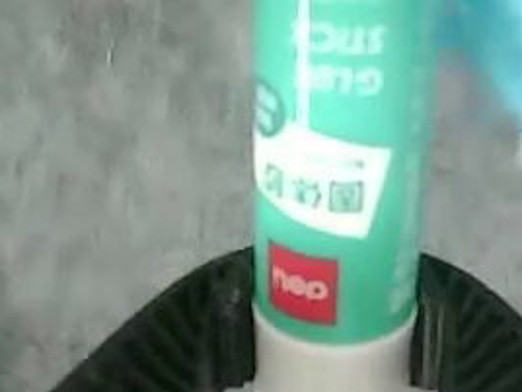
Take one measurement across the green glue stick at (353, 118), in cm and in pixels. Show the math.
Actual size ~ 2.1 cm
Opposite edges: (256, 119), (429, 118)
Size in pixels = sqrt((429 - 256)**2 + (119 - 118)**2) = 173 px
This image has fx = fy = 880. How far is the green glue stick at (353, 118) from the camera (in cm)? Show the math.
Distance from the camera = focal length * actual size / size in pixels = 880 * 2.1 / 173 = 10.7 cm
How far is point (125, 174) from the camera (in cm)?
19.0
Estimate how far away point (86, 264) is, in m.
0.200
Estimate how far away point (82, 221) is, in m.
0.195
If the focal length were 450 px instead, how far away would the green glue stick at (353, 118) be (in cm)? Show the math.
Distance from the camera = focal length * actual size / size in pixels = 450 * 2.1 / 173 = 5.5 cm
